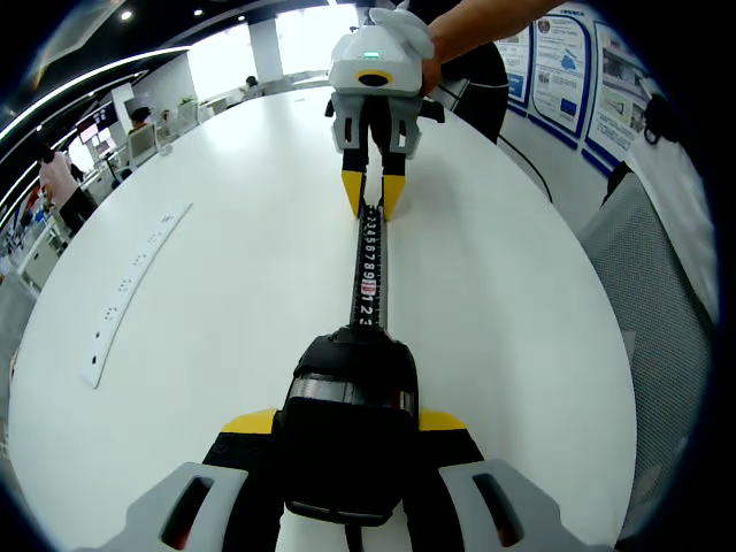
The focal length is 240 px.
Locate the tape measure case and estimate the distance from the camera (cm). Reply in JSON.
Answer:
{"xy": [349, 378], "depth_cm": 7.2}

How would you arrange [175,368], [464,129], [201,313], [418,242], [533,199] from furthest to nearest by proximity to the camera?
[464,129] → [533,199] → [418,242] → [201,313] → [175,368]

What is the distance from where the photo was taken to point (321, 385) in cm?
7.0

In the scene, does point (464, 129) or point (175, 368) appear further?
point (464, 129)

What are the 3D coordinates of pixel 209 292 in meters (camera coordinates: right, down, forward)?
(-0.134, 0.000, 0.200)

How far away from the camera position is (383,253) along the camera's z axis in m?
0.21

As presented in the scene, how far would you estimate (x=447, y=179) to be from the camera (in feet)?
1.00

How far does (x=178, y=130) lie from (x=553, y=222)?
4469 millimetres

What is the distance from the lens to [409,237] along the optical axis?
23.0 cm

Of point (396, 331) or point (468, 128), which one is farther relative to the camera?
point (468, 128)

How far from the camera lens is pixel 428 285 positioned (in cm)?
19.4

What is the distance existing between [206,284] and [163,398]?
4.54 inches

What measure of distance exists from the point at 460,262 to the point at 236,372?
0.687ft

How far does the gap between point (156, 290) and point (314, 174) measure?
259mm

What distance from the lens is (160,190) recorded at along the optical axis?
1.237 ft

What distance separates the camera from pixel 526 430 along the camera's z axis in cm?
11.8

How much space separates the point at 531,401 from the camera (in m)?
0.13

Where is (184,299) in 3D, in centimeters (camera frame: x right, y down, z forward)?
(-16.4, 0.7, 19.7)
